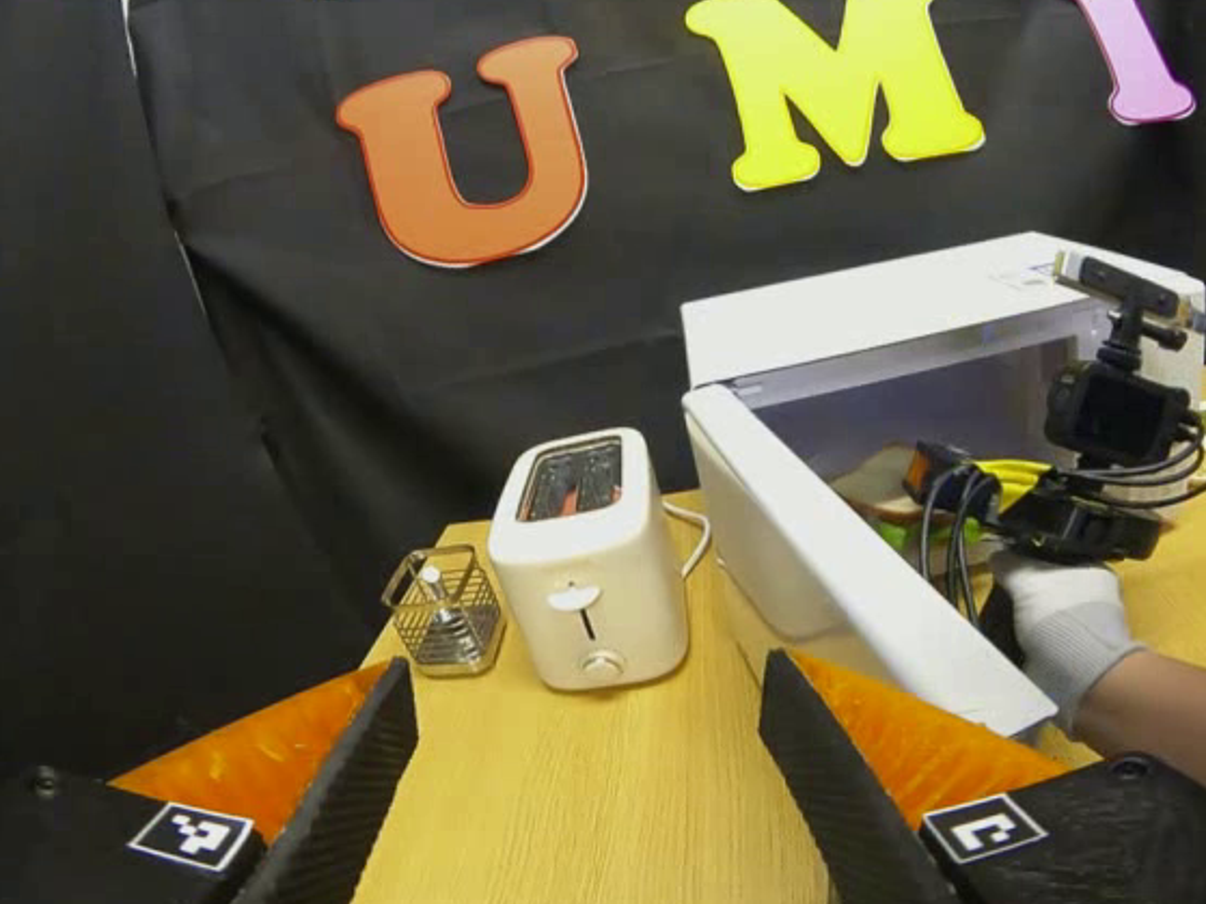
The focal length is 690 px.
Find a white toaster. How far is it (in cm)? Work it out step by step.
Pixel: (581, 551)
Edge pixels: (502, 584), (670, 543)
Size in pixels = √((670 - 502)² + (584 - 543)²) = 173 px
True size ≈ 12.1 cm
Distance from the camera = focal length · true size / size in pixels = 690 · 12.1 / 173 = 48.3 cm
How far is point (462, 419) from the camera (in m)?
0.850
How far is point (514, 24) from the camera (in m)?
0.751
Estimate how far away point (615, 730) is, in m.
0.441
